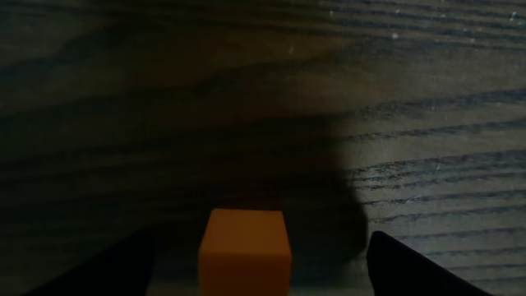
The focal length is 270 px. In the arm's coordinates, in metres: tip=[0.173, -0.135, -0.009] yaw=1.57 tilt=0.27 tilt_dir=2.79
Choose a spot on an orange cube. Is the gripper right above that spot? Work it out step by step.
Orange cube: at (245, 256)
Going straight down, the gripper lands at: (257, 243)
Gap right in the picture ≈ -0.004 m
Gap up in the picture ≈ 0.014 m, ignoring height (the point only appears below the landing spot because of the viewpoint)
Picture right, in the arm's axes = (cos(yaw), sin(yaw)) = (cos(1.57), sin(1.57)) = (0.001, 1.000)
Picture up, in the arm's axes = (-sin(yaw), cos(yaw)) = (-1.000, 0.001)
Move = gap right × picture right + gap up × picture up = -0.004 × (0.001, 1.000) + 0.014 × (-1.000, 0.001) = (-0.014, -0.004) m
Target = tip + move = (0.173, -0.135) + (-0.014, -0.004) = (0.159, -0.139) m
Length of the move = √((-0.014)² + (-0.004)²) = 0.015 m
Lined up (within 0.02 m)? 0.015 < 0.02, so yes
